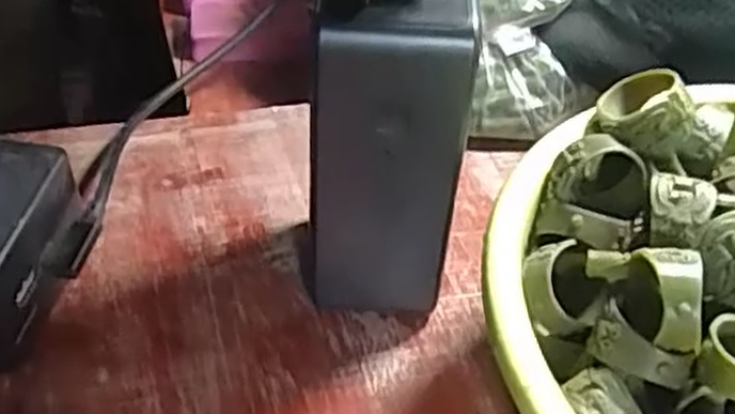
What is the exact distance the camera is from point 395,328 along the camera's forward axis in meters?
0.317

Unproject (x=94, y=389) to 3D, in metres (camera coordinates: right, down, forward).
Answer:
(-0.095, 0.063, 0.292)

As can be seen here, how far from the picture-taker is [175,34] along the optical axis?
1.638 ft

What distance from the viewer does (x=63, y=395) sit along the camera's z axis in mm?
290

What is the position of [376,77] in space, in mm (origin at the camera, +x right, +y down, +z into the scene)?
(3, -37, 238)

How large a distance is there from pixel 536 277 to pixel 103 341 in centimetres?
16.1

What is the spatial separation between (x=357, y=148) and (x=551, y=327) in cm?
7.8

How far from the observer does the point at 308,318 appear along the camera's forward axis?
0.319 meters

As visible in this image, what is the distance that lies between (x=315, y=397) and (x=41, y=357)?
10.0 cm

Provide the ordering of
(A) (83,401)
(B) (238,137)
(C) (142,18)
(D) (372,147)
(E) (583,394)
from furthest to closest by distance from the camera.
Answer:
(C) (142,18), (B) (238,137), (A) (83,401), (D) (372,147), (E) (583,394)

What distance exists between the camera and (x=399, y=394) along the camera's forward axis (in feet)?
0.976

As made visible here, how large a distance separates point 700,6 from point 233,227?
21.8 cm

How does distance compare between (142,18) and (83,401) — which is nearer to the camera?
(83,401)

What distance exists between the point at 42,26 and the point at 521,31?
3.879ft

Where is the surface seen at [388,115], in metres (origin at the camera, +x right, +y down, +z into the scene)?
(0.006, -0.028, 0.247)

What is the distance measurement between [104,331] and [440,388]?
0.410 ft

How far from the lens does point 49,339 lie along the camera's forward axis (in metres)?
0.305

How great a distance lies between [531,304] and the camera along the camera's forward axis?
0.798ft

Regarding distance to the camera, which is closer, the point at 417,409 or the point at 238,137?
the point at 417,409

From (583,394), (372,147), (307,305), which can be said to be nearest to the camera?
(583,394)

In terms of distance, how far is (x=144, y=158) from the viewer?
14.66 inches

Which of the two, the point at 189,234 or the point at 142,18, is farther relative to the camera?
the point at 142,18

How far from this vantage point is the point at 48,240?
0.982 feet
